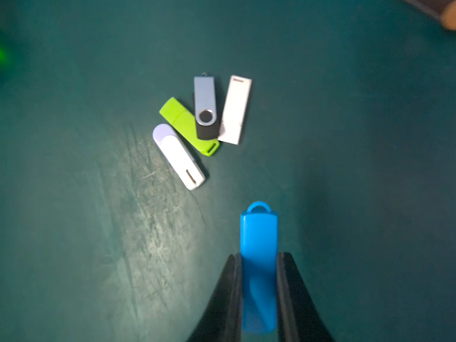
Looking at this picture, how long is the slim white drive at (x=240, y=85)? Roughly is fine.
Looks like 6 cm.
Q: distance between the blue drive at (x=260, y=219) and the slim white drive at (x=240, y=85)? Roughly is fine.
Around 12 cm, point to point.
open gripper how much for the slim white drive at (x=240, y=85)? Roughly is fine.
Best guess: 2 cm.
